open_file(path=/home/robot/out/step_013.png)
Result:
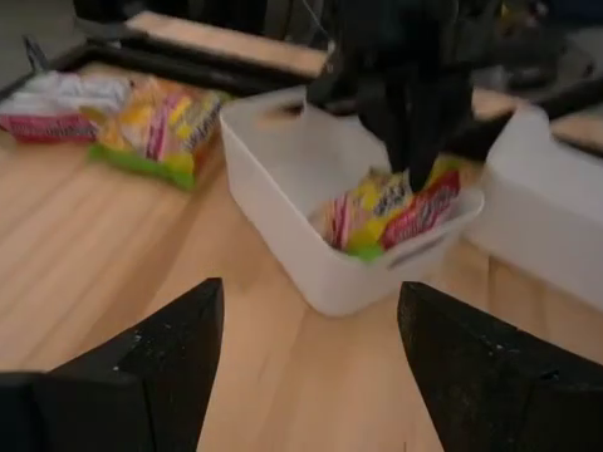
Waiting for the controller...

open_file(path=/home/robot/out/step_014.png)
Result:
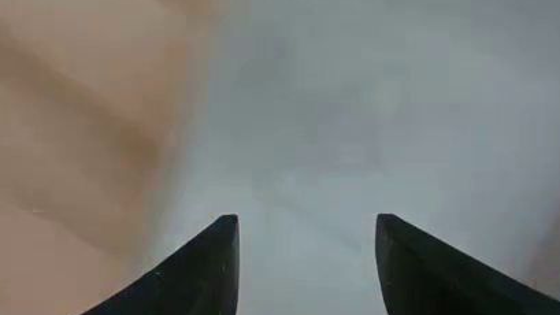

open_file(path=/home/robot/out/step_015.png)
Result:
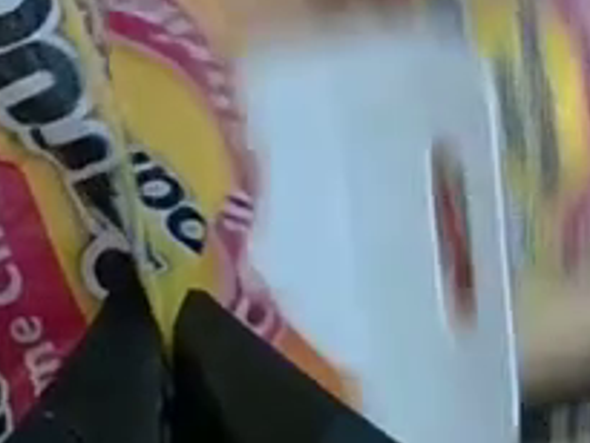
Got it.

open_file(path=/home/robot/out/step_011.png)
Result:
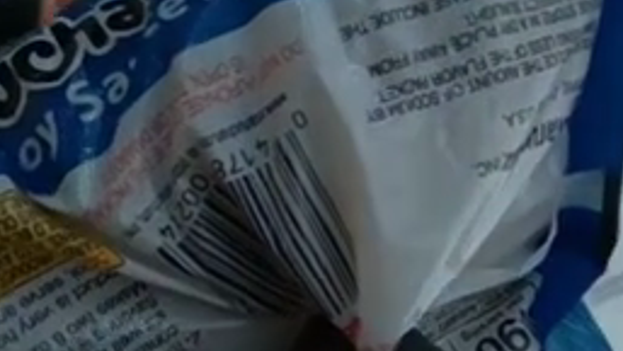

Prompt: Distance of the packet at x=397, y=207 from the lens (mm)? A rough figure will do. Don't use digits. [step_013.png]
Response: Two hundred ninety-six millimetres

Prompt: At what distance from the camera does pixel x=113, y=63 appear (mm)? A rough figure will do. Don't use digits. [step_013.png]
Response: Five hundred forty-two millimetres

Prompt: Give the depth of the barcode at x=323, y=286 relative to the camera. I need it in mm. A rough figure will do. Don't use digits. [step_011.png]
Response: One hundred one millimetres

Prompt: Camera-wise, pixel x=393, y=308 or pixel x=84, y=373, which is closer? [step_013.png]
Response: Pixel x=84, y=373

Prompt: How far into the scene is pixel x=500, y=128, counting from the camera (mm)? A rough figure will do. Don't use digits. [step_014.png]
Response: One hundred sixty-seven millimetres

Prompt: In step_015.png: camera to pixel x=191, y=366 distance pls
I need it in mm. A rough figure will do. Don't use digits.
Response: Eighty-six millimetres

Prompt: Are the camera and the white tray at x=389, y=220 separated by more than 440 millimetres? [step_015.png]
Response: No

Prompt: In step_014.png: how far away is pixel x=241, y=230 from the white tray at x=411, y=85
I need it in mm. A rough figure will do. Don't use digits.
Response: Eighty-two millimetres

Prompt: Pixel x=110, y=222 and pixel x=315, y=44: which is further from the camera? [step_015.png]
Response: Pixel x=315, y=44

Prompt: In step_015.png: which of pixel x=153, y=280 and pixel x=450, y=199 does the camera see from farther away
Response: Pixel x=450, y=199

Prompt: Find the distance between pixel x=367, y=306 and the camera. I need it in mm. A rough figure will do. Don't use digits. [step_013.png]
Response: Three hundred twenty-four millimetres

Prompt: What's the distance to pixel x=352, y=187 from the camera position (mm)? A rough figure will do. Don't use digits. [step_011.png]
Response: One hundred millimetres

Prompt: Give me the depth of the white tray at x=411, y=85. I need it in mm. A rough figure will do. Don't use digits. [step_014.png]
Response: One hundred sixty millimetres

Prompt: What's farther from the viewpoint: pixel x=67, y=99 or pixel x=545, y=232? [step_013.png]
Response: Pixel x=67, y=99

